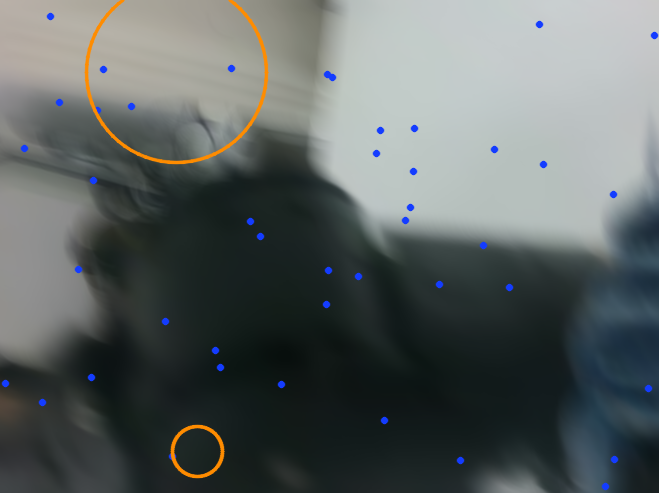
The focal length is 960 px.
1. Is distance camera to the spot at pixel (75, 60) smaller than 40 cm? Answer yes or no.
No
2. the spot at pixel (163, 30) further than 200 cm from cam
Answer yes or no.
No
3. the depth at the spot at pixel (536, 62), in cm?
57.9
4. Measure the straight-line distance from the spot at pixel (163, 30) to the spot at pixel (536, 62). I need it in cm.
52.1
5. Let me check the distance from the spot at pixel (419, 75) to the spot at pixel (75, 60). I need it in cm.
42.5
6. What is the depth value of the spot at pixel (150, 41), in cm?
99.1
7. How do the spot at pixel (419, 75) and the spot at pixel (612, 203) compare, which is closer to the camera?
spot at pixel (612, 203)
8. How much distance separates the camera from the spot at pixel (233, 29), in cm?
102.1
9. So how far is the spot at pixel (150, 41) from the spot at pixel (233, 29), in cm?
8.8
